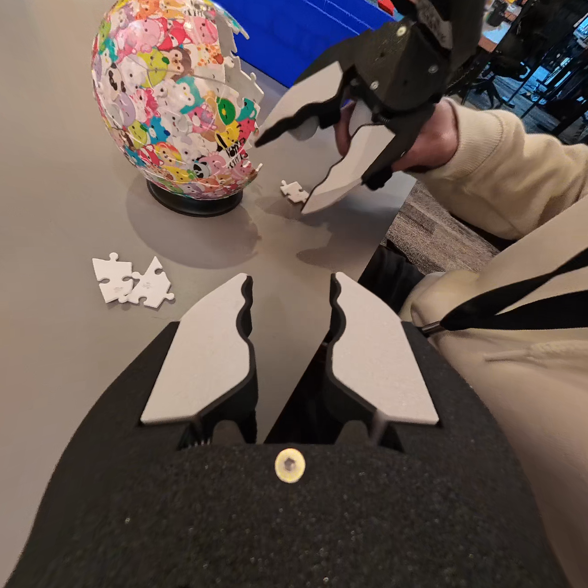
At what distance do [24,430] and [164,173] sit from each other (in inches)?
6.83

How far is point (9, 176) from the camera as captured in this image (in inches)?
7.85

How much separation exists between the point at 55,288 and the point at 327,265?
0.219 m

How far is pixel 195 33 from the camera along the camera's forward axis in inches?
5.43

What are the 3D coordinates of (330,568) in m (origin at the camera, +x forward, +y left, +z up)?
(0.038, -0.006, -0.042)

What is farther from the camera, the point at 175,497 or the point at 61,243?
the point at 61,243

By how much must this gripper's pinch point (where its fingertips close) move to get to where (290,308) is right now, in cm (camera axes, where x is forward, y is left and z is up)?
(7.6, 0.2, -2.2)

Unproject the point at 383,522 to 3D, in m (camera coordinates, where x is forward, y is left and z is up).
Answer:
(0.042, -0.015, -0.039)

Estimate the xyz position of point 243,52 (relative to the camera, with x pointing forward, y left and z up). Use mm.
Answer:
(405, 83, 397)

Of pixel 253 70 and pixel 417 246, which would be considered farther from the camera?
pixel 417 246

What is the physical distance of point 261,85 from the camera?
0.393 meters

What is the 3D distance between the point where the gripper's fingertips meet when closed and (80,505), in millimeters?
115

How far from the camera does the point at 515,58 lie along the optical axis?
266.6 cm

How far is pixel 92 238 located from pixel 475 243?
78.88 inches

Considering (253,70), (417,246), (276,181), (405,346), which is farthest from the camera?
(417,246)

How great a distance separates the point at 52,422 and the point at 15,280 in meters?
0.101

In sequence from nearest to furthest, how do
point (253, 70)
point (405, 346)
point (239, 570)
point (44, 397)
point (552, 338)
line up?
point (239, 570)
point (405, 346)
point (44, 397)
point (552, 338)
point (253, 70)

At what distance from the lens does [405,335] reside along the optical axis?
3.38 inches

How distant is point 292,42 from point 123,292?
16.96 inches

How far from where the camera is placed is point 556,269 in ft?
0.642

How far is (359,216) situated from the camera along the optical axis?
310 mm

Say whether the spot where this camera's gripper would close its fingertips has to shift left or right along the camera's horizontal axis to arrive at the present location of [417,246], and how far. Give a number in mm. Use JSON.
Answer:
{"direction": "right", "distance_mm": 721}

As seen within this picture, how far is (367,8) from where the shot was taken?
0.442 metres

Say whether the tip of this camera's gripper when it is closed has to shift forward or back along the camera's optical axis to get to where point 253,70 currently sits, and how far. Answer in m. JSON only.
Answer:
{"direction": "forward", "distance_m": 0.266}

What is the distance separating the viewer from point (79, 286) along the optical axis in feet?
0.579

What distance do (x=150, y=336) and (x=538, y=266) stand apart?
321 mm
